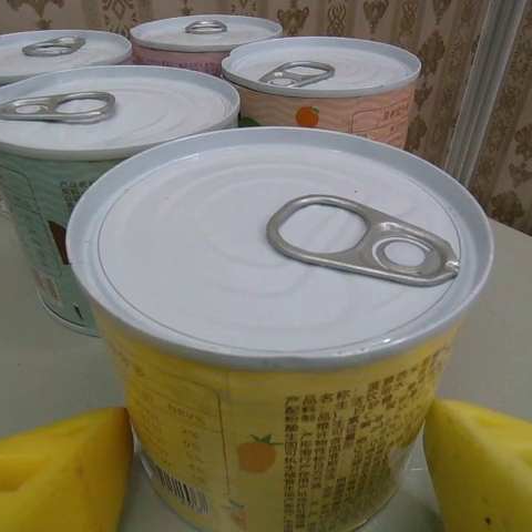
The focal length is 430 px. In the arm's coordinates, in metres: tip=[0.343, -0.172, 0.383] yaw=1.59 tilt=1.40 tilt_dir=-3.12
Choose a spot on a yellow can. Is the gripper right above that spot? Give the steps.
Yellow can: pixel (282, 279)
Spot straight below the gripper: (278, 424)
Error right in the picture ≈ 0.001 m
Error up in the picture ≈ -0.003 m
Picture right, in the arm's axes = (cos(yaw), sin(yaw)) = (cos(1.59), sin(1.59)) = (-0.019, 1.000)
Picture up, in the arm's axes = (-sin(yaw), cos(yaw)) = (-1.000, -0.019)
Move = error right × picture right + error up × picture up = 0.001 × (-0.019, 1.000) + (-0.003) × (-1.000, -0.019) = (0.003, 0.001) m
New position = tip + move = (0.343, -0.172) + (0.003, 0.001) = (0.346, -0.171) m
Length of the move = √(0.003² + 0.001²) = 0.003 m
Lined up (within 0.02 m)? 0.003 < 0.02, so yes
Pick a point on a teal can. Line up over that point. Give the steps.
Teal can: pixel (52, 132)
Spot straight below the gripper: (278, 424)
Error right in the picture ≈ -0.058 m
Error up in the picture ≈ 0.055 m
Picture right, in the arm's axes = (cos(yaw), sin(yaw)) = (cos(1.59), sin(1.59)) = (-0.019, 1.000)
Picture up, in the arm's axes = (-sin(yaw), cos(yaw)) = (-1.000, -0.019)
Move = error right × picture right + error up × picture up = -0.058 × (-0.019, 1.000) + 0.055 × (-1.000, -0.019) = (-0.054, -0.059) m
New position = tip + move = (0.343, -0.172) + (-0.054, -0.059) = (0.289, -0.231) m
Length of the move = √((-0.054)² + (-0.059)²) = 0.080 m
Lined up before the move (within 0.02 m)? 0.080 ≥ 0.02, so no
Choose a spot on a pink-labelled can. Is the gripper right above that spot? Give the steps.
Pink-labelled can: pixel (348, 85)
Spot straight below the gripper: (278, 424)
Error right in the picture ≈ 0.026 m
Error up in the picture ≈ 0.100 m
Picture right, in the arm's axes = (cos(yaw), sin(yaw)) = (cos(1.59), sin(1.59)) = (-0.019, 1.000)
Picture up, in the arm's axes = (-sin(yaw), cos(yaw)) = (-1.000, -0.019)
Move = error right × picture right + error up × picture up = 0.026 × (-0.019, 1.000) + 0.100 × (-1.000, -0.019) = (-0.100, 0.024) m
New position = tip + move = (0.343, -0.172) + (-0.100, 0.024) = (0.243, -0.148) m
Length of the move = √((-0.100)² + 0.024²) = 0.103 m
Lined up (within 0.02 m)? 0.103 ≥ 0.02, so no
